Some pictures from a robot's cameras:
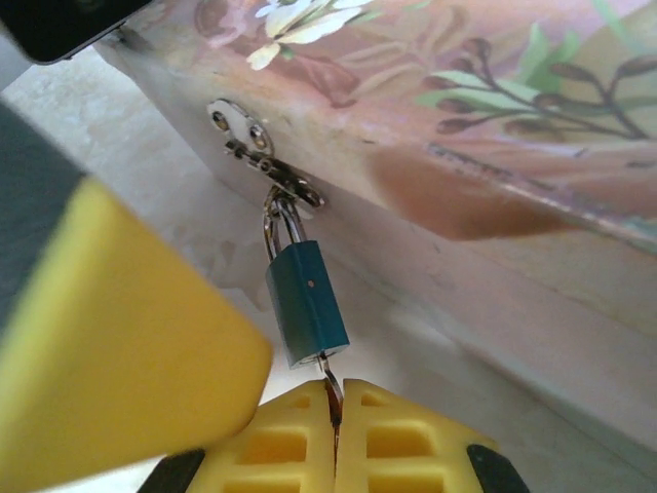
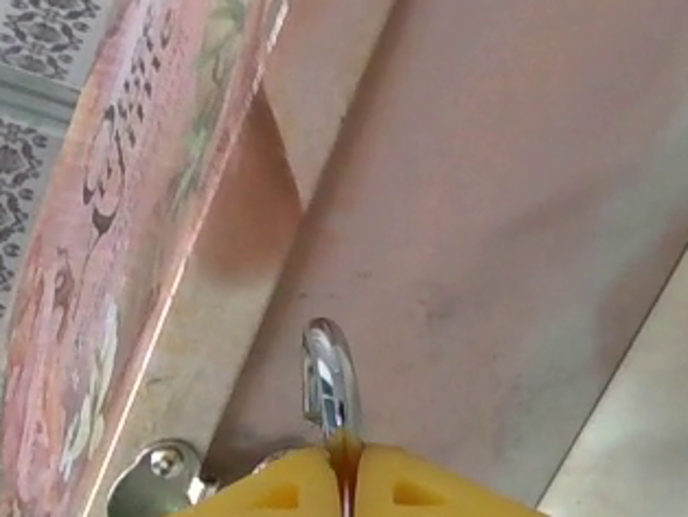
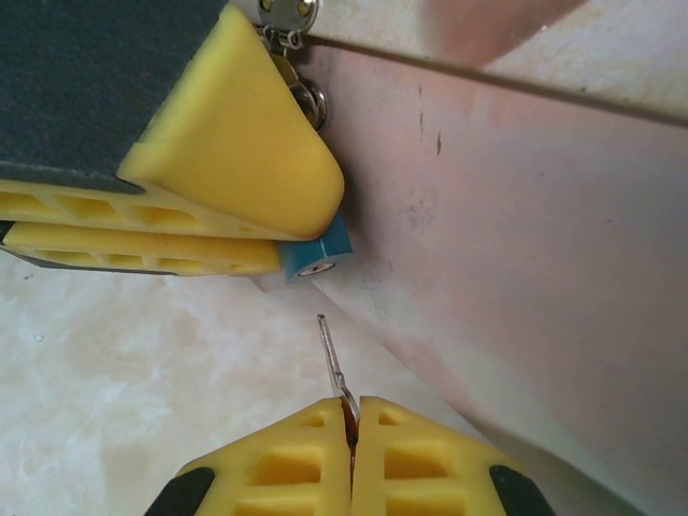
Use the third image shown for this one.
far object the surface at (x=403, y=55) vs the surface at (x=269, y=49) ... the surface at (x=269, y=49)
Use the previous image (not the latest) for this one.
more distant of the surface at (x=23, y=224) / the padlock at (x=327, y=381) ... the surface at (x=23, y=224)
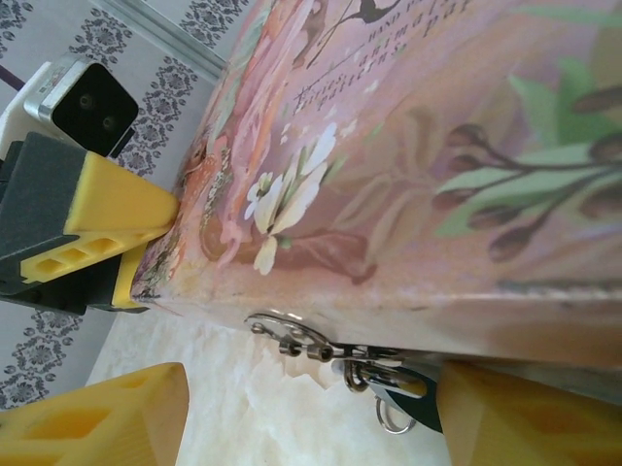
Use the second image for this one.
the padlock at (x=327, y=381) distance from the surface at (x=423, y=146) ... 0.04 metres
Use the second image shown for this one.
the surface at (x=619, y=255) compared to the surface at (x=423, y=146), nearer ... the surface at (x=423, y=146)
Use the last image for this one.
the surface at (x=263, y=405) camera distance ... 0.20 metres
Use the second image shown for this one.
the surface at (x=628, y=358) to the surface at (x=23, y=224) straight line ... 0.76 metres
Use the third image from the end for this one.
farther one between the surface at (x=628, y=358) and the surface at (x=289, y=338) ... the surface at (x=628, y=358)
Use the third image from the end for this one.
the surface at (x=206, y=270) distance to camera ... 0.12 metres
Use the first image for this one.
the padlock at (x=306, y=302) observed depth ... 0.09 metres
